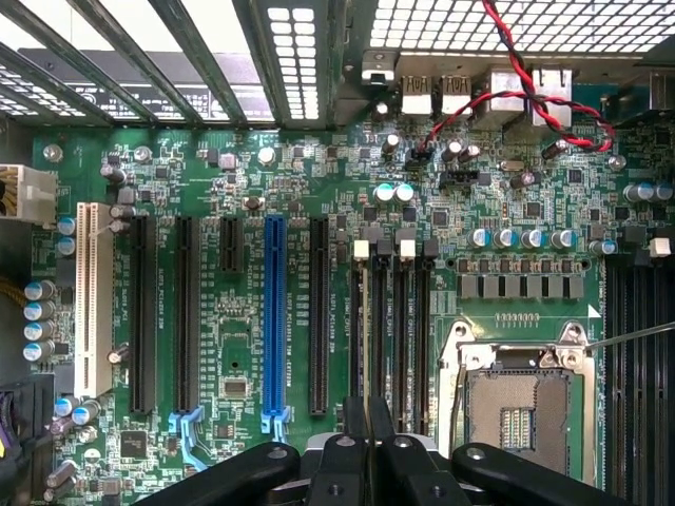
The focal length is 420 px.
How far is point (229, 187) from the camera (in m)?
0.20
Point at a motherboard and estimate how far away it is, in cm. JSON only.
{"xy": [254, 278], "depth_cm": 19.9}
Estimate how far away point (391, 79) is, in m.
0.18
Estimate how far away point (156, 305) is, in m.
0.20
